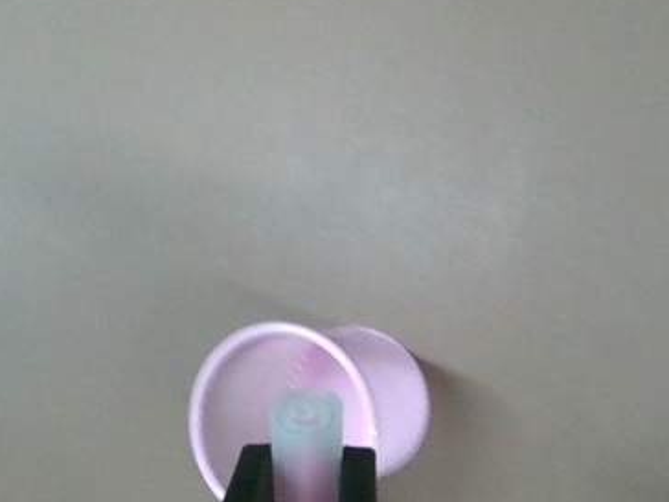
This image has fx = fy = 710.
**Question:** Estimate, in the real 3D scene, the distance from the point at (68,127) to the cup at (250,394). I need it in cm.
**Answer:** around 24.5cm

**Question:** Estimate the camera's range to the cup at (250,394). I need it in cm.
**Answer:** around 35.6cm

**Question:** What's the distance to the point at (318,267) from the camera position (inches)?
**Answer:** around 16.1in

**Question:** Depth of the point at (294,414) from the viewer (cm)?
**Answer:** around 14.9cm

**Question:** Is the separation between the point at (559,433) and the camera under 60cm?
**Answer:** yes

